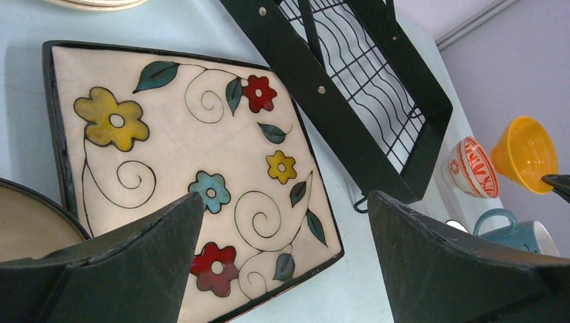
Input: Which way should I slide the picture under the crop box to centre the blue mug, right or left?
(A) right
(B) left
Output: B
Input: Which side of the gripper, from the camera's view, would an incorrect description put the blue mug on, left or right?
(A) right
(B) left
Output: B
Input: A crop window starts centred on the image; to bring it closer to the square floral plate near 177,124, should it slide right or left?
(A) left
(B) right
Output: A
